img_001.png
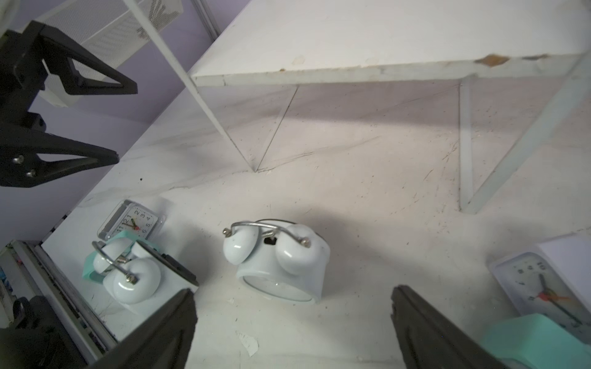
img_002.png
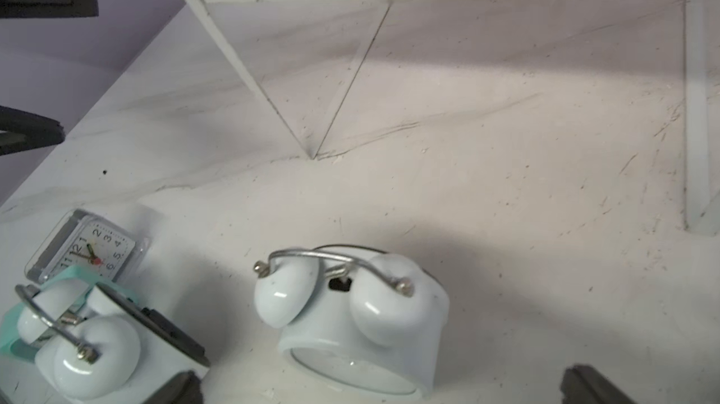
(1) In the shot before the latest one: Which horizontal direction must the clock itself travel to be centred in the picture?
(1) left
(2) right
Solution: (2) right
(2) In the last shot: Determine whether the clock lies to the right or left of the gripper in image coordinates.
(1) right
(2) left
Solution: (2) left
